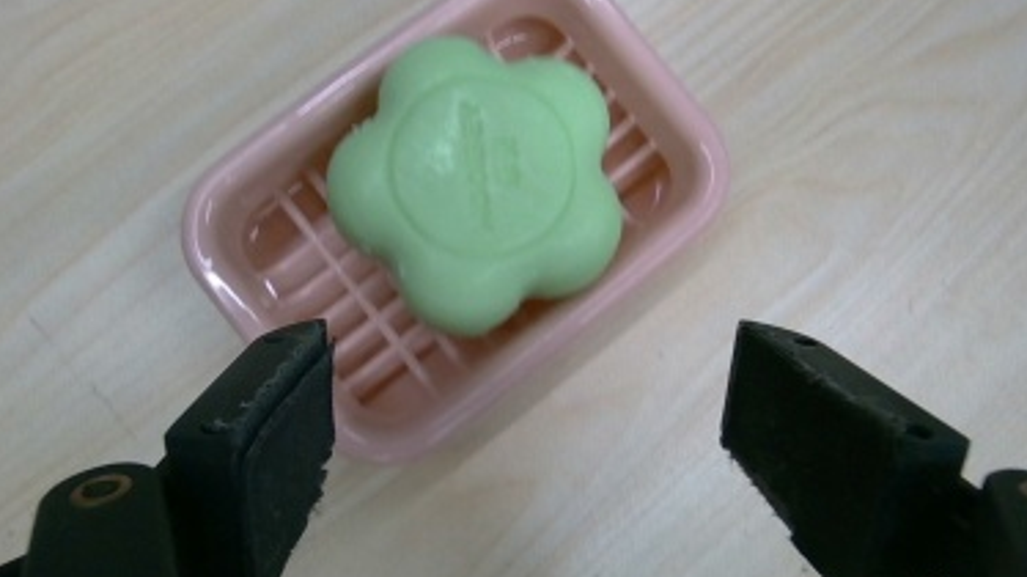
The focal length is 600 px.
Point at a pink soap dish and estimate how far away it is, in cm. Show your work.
Pixel: (281, 273)
Opposite edges: (349, 69), (566, 342)
Span in pixels = sqrt((566 - 349)^2 + (342 - 69)^2) = 349 px
Actual span: about 8.5 cm
Distance from the camera = focal length * actual span / span in pixels = 600 * 8.5 / 349 = 14.6 cm
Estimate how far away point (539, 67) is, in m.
0.130
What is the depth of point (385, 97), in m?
0.129
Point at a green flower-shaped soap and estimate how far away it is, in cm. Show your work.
Pixel: (470, 193)
Opposite edges: (390, 70), (584, 287)
Span in pixels = sqrt((584 - 390)^2 + (287 - 70)^2) = 291 px
Actual span: about 6.4 cm
Distance from the camera = focal length * actual span / span in pixels = 600 * 6.4 / 291 = 13.2 cm
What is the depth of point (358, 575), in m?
0.167
